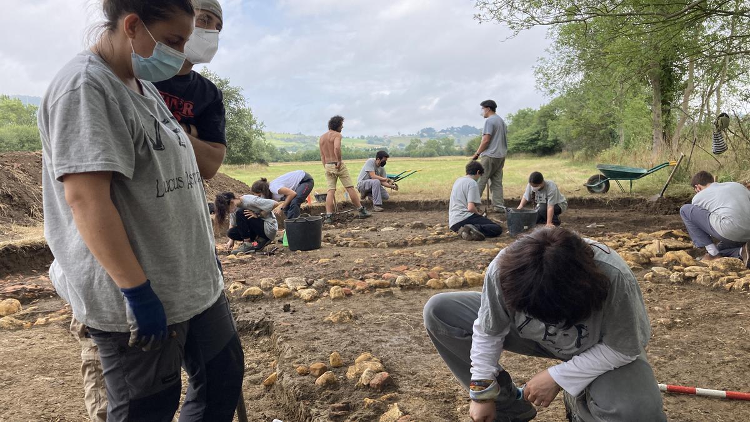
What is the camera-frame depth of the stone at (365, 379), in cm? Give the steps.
Edges: (371, 369), (360, 387)
True size across the view: about 10.5 cm
Size in pixels = sqrt((371 - 360)^2 + (387 - 369)^2) = 21 px
Focal length: about 480 px
Depth = focal length * true size / size in pixels = 480 * 10.5 / 21 = 240.0 cm
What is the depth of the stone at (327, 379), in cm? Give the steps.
Edges: (314, 382), (336, 377)
True size across the view: about 11.3 cm
Size in pixels = sqrt((336 - 314)^2 + (382 - 377)^2) = 23 px
Depth = focal length * true size / size in pixels = 480 * 11.3 / 23 = 235.8 cm
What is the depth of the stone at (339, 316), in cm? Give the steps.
Edges: (324, 318), (354, 316)
True size across the view: about 20.5 cm
Size in pixels = sqrt((354 - 324)^2 + (318 - 316)^2) = 30 px
Depth = focal length * true size / size in pixels = 480 * 20.5 / 30 = 328.0 cm
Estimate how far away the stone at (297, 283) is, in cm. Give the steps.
Edges: (284, 283), (307, 283)
True size across the view: about 20.0 cm
Size in pixels = 307 - 284 = 23 px
Depth = focal length * true size / size in pixels = 480 * 20.0 / 23 = 417.4 cm
